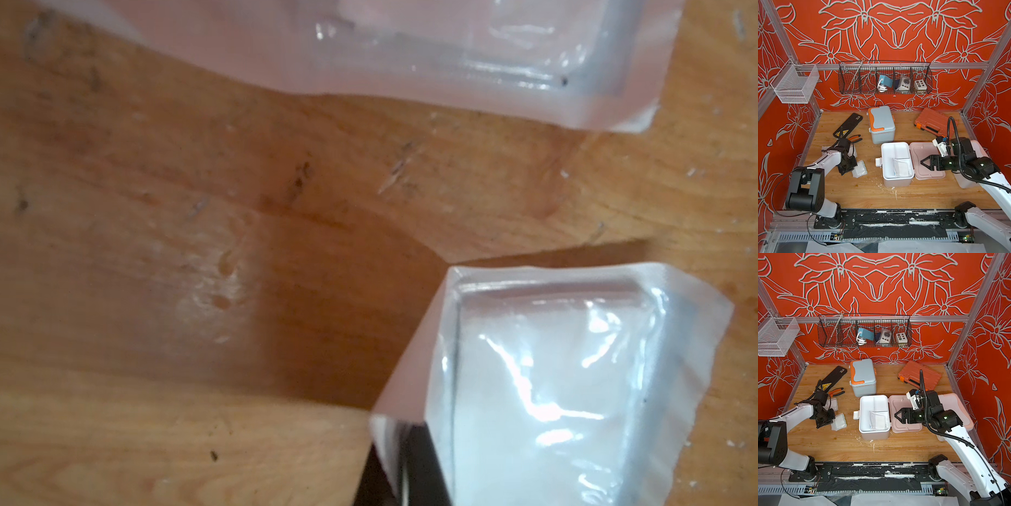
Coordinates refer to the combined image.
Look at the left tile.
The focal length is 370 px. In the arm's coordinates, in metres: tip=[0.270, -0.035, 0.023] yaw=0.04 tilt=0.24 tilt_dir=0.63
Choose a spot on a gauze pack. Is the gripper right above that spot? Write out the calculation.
Gauze pack: pixel (556, 413)
Spot straight below the gripper: (399, 407)
Gap right in the image ≈ 0.046 m
Gap up in the image ≈ -0.005 m
Image right, in the arm's axes = (cos(yaw), sin(yaw)) = (cos(0.04), sin(0.04)) = (0.999, 0.040)
Image up, in the arm's axes = (-sin(yaw), cos(yaw)) = (-0.040, 0.999)
Move = gap right * image right + gap up * image up = 0.046 * (0.999, 0.040) + (-0.005) * (-0.040, 0.999) = (0.046, -0.003) m
New position = tip + move = (0.270, -0.035) + (0.046, -0.003) = (0.316, -0.038) m
Length of the move = sqrt(0.046^2 + (-0.003)^2) = 0.046 m
Lined up (within 0.02 m)? 0.046 >= 0.02, so no
